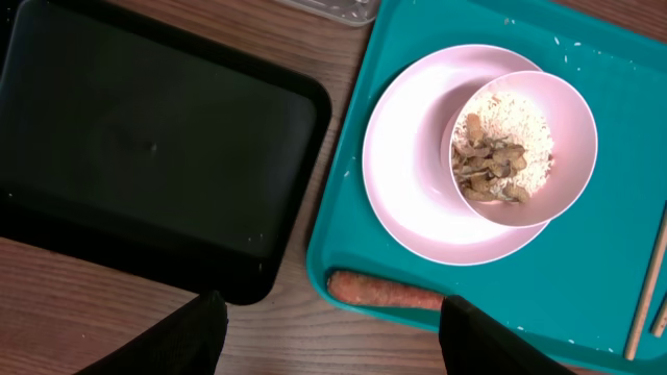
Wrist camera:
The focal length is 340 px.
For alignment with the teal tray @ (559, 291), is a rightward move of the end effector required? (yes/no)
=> yes
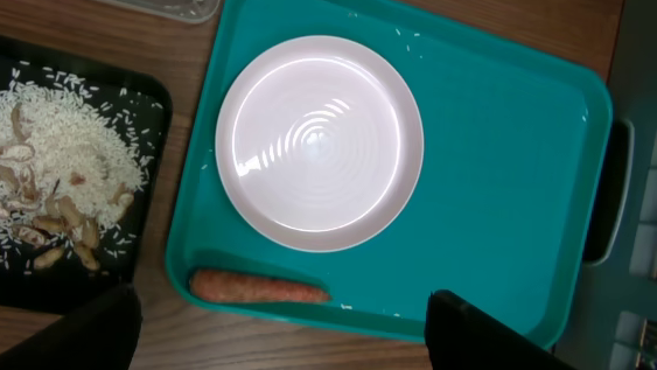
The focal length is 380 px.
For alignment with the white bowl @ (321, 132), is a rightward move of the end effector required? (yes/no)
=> yes
